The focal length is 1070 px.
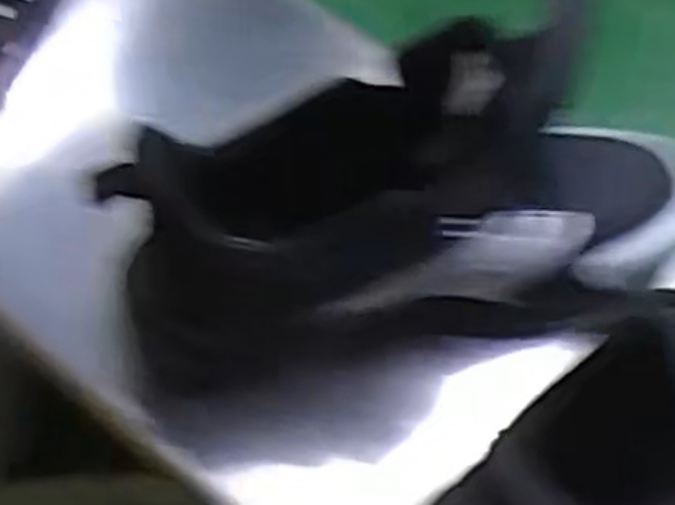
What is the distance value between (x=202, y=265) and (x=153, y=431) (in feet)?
0.278

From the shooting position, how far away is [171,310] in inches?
17.12

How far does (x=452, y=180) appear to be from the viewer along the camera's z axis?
389 mm

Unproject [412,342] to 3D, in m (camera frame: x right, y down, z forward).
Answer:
(0.032, 0.038, 0.460)

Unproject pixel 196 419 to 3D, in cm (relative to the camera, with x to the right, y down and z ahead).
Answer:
(-6.0, 7.2, 45.9)

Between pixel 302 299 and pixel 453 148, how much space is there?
9.0cm

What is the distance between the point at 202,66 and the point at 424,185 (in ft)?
0.768

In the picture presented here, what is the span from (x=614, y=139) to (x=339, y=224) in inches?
6.30

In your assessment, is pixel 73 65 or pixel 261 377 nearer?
pixel 261 377

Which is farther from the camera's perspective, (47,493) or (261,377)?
(47,493)

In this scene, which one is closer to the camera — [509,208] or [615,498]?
[615,498]

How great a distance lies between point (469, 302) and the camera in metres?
0.454

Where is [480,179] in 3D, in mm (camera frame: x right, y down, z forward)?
(52, -27, 392)

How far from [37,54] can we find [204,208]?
238 mm

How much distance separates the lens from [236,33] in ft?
1.888

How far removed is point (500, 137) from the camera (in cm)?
38.1

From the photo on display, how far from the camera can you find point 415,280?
0.433 meters

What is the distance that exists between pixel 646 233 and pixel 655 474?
0.462 ft

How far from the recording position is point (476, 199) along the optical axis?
15.82 inches

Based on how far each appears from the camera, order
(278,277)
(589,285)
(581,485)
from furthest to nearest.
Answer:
(589,285) > (278,277) > (581,485)

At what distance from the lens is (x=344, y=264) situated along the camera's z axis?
41.7 cm

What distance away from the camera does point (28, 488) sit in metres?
0.667

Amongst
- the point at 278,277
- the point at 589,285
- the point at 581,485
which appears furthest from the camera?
the point at 589,285
